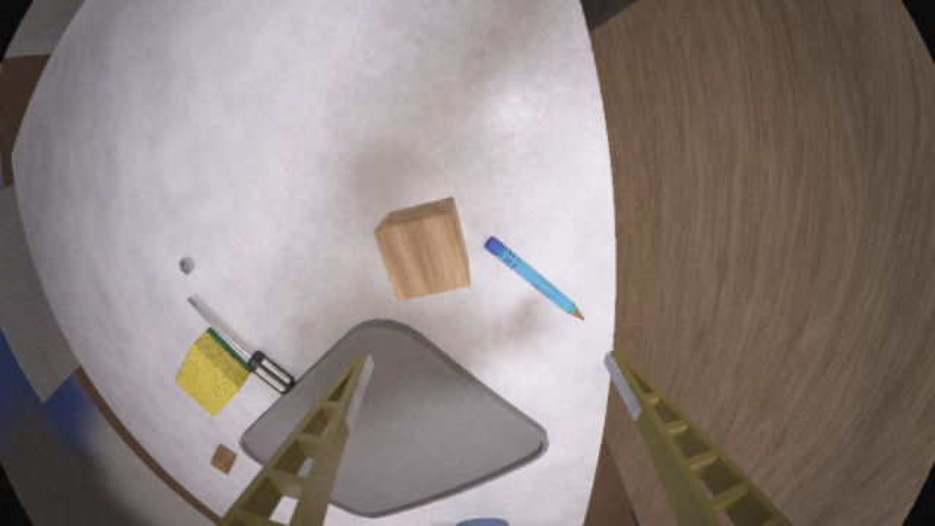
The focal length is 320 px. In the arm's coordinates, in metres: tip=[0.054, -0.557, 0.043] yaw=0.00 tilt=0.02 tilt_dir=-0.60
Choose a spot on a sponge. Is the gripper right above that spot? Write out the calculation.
Sponge: at (212, 371)
Going straight down, the gripper lands at: (478, 266)
Error right in the image ≈ -0.219 m
Error up in the image ≈ -0.082 m
Image right, in the arm's axes = (cos(yaw), sin(yaw)) = (cos(0.00), sin(0.00)) = (1.000, 0.000)
Image up, in the arm's axes = (-sin(yaw), cos(yaw)) = (0.000, 1.000)
Move = error right * image right + error up * image up = -0.219 * (1.000, 0.000) + (-0.082) * (0.000, 1.000) = (-0.219, -0.082) m
New position = tip + move = (0.054, -0.557) + (-0.219, -0.082) = (-0.165, -0.639) m
Length of the move = sqrt((-0.219)^2 + (-0.082)^2) = 0.234 m
Lined up (within 0.02 m)? 0.234 >= 0.02, so no
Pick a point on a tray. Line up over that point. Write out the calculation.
Tray: at (405, 424)
Going straight down, the gripper lands at: (478, 266)
Error right in the image ≈ -0.060 m
Error up in the image ≈ -0.148 m
Image right, in the arm's axes = (cos(yaw), sin(yaw)) = (cos(0.00), sin(0.00)) = (1.000, 0.000)
Image up, in the arm's axes = (-sin(yaw), cos(yaw)) = (0.000, 1.000)
Move = error right * image right + error up * image up = -0.060 * (1.000, 0.000) + (-0.148) * (0.000, 1.000) = (-0.060, -0.148) m
New position = tip + move = (0.054, -0.557) + (-0.060, -0.148) = (-0.006, -0.705) m
Length of the move = sqrt((-0.060)^2 + (-0.148)^2) = 0.160 m
Lined up to begin with (within 0.02 m)? 0.160 >= 0.02, so no
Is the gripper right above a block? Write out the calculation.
Block: at (224, 459)
Going straight down, the gripper lands at: (478, 266)
Error right in the image ≈ -0.328 m
Error up in the image ≈ -0.270 m
Image right, in the arm's axes = (cos(yaw), sin(yaw)) = (cos(0.00), sin(0.00)) = (1.000, 0.000)
Image up, in the arm's axes = (-sin(yaw), cos(yaw)) = (0.000, 1.000)
Move = error right * image right + error up * image up = -0.328 * (1.000, 0.000) + (-0.270) * (0.000, 1.000) = (-0.328, -0.270) m
New position = tip + move = (0.054, -0.557) + (-0.328, -0.270) = (-0.274, -0.827) m
Length of the move = sqrt((-0.328)^2 + (-0.270)^2) = 0.425 m
Lined up (within 0.02 m)? 0.425 >= 0.02, so no
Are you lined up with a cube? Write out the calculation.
Cube: at (424, 249)
Going straight down, the gripper lands at: (478, 266)
Error right in the image ≈ -0.028 m
Error up in the image ≈ 0.026 m
Image right, in the arm's axes = (cos(yaw), sin(yaw)) = (cos(0.00), sin(0.00)) = (1.000, 0.000)
Image up, in the arm's axes = (-sin(yaw), cos(yaw)) = (0.000, 1.000)
Move = error right * image right + error up * image up = -0.028 * (1.000, 0.000) + 0.026 * (0.000, 1.000) = (-0.028, 0.026) m
New position = tip + move = (0.054, -0.557) + (-0.028, 0.026) = (0.026, -0.531) m
Length of the move = sqrt((-0.028)^2 + 0.026^2) = 0.038 m
Lined up (within 0.02 m)? 0.038 >= 0.02, so no
